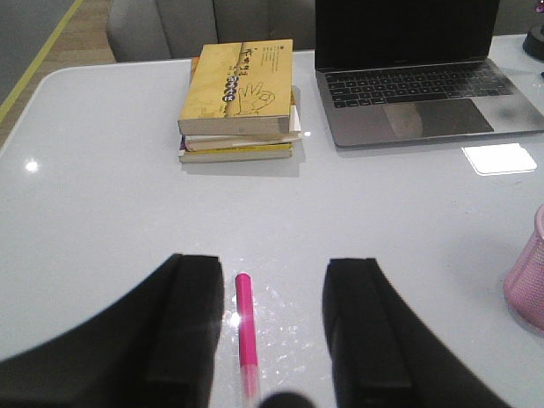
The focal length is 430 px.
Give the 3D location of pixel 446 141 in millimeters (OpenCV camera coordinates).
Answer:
(242, -87, 596)

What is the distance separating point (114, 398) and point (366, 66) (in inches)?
28.93

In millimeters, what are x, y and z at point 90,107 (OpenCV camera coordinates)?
(-292, -155, 693)

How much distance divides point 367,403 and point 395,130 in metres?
0.572

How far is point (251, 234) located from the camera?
495mm

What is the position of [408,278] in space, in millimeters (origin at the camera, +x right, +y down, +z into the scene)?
(140, 76, 446)

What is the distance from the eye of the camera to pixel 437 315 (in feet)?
1.367

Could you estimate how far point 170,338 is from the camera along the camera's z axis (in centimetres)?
8.6

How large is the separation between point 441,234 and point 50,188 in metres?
0.485

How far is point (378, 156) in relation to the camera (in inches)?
22.90

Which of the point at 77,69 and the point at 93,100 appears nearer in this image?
the point at 93,100

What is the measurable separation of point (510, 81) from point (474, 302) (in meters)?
0.427

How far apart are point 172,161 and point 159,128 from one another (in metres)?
0.082

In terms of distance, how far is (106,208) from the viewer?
1.752 ft

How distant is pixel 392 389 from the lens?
0.071 metres

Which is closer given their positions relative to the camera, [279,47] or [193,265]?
[193,265]

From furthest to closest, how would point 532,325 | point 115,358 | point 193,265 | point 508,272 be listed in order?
point 508,272 > point 532,325 > point 193,265 > point 115,358

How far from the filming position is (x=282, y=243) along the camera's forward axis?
19.11 inches

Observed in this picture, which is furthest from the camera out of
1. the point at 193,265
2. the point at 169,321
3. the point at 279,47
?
the point at 279,47

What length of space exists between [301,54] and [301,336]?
557 mm

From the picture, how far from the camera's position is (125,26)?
0.899 m

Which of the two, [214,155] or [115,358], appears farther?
[214,155]

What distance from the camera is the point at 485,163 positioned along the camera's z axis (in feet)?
1.841
